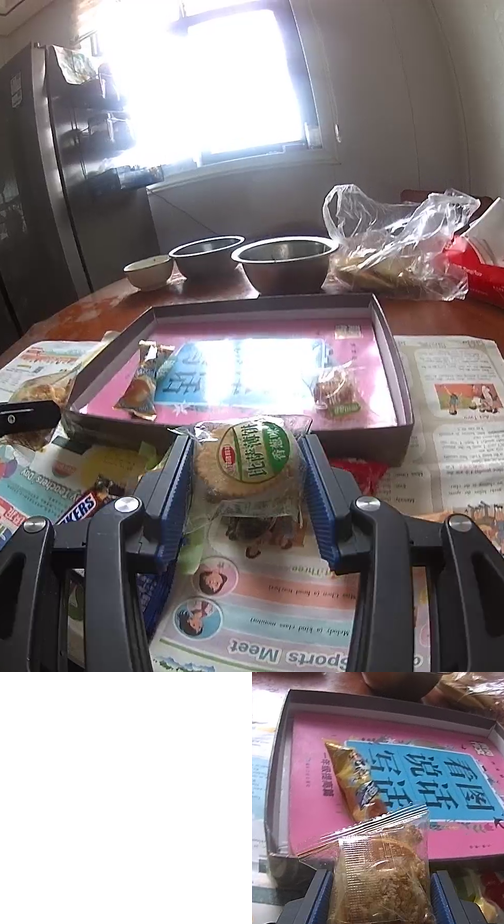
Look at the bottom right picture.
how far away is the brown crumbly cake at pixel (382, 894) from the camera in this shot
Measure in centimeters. approx. 9.7 cm
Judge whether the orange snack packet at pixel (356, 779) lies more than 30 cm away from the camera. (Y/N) N
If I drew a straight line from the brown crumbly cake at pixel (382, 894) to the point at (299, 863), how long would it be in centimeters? approx. 7.7 cm
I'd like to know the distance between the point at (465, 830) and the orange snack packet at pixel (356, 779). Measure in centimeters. approx. 11.2 cm
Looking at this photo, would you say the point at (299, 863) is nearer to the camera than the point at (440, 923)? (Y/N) N
